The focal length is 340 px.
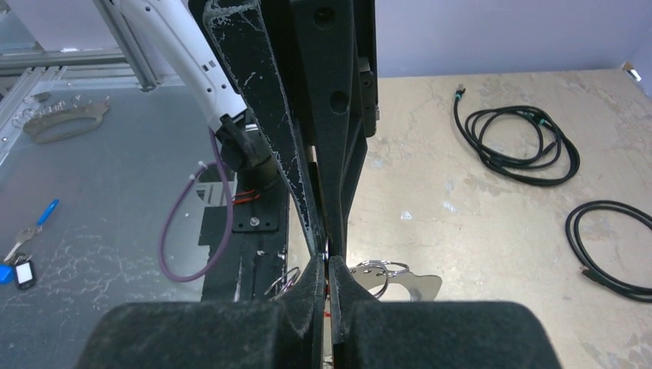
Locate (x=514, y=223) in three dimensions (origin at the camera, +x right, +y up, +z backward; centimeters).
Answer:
(27.5, -5.2, -49.9)

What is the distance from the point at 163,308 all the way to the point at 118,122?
72.9 cm

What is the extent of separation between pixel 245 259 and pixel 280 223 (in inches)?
2.84

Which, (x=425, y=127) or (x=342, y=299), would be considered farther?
(x=425, y=127)

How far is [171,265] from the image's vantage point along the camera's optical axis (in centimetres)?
46.6

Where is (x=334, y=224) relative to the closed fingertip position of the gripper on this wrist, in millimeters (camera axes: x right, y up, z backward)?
(3, 10, -9)

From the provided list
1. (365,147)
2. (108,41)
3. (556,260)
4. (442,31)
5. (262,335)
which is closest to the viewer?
(262,335)

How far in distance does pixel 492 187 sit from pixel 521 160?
0.075 meters

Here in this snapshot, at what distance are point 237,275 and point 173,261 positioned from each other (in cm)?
9.8

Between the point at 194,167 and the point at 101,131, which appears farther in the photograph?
the point at 101,131

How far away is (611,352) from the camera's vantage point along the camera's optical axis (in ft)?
1.301

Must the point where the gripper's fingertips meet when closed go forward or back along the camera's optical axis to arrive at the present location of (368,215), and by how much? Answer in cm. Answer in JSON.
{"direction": "forward", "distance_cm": 36.4}

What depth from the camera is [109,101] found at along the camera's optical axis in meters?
0.669

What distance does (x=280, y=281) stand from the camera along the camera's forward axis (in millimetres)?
454

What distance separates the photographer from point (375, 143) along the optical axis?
598 millimetres

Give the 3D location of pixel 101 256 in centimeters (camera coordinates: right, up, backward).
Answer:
(-33.3, -9.7, -47.6)

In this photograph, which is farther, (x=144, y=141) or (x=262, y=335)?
(x=144, y=141)

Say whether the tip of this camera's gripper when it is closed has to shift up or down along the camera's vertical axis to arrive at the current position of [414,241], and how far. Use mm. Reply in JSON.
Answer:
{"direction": "down", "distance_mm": 51}

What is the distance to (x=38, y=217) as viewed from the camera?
514mm

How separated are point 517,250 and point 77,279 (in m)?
0.618

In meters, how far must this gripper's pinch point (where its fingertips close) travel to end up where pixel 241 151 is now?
0.323

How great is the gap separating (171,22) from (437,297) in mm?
473

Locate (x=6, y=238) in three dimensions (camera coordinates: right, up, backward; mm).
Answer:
(-488, -74, -495)

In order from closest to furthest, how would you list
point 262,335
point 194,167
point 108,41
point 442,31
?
1. point 262,335
2. point 194,167
3. point 442,31
4. point 108,41

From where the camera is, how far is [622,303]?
1.407 ft

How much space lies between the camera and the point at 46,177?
0.561 metres

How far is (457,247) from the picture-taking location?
0.479 m
